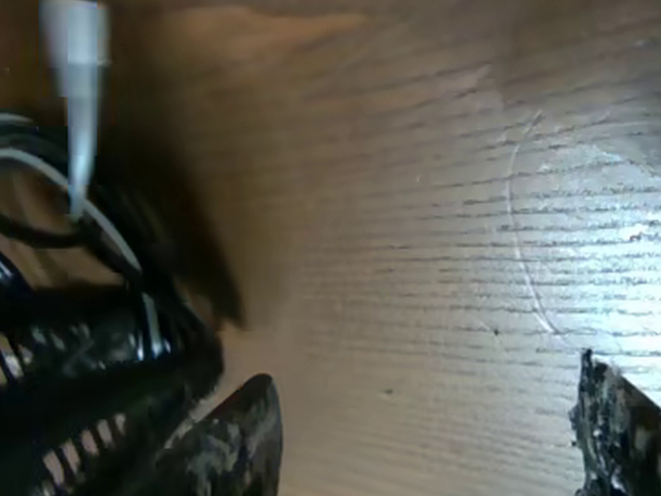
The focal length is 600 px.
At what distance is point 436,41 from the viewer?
0.126 meters

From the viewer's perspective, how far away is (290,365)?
0.215 metres

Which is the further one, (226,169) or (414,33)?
(226,169)

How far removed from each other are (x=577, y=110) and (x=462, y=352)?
7.7 centimetres

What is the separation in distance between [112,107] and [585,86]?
15.1 cm

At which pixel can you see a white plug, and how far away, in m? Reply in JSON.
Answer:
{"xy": [74, 33], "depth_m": 0.195}

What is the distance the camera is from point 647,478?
69 mm

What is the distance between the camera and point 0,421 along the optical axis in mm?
159

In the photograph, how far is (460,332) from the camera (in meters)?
0.162

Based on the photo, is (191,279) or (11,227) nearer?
(191,279)

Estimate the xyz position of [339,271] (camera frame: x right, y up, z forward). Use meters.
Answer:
(0.003, -0.007, 0.178)

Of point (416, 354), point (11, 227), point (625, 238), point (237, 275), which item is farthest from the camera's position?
point (11, 227)

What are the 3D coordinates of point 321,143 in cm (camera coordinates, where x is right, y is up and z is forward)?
(-0.2, 2.8, 15.9)

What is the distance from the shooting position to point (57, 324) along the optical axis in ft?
0.658

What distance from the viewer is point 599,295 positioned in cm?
13.2

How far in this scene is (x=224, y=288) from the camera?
21.4 centimetres

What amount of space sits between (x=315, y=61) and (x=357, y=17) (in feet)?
0.056

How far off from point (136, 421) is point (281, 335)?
0.051 meters
